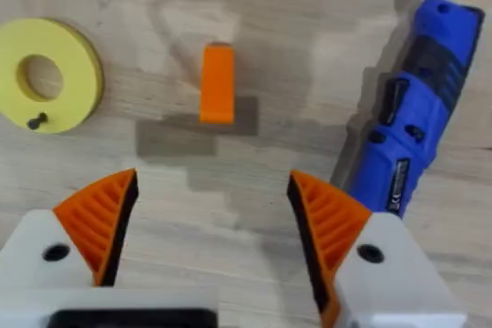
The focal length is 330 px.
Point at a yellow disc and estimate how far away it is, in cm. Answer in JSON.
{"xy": [27, 37], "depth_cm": 24.6}
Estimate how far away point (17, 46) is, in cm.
24.8
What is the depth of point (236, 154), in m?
0.293
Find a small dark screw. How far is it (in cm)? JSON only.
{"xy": [35, 122], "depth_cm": 25.7}
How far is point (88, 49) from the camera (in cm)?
25.2
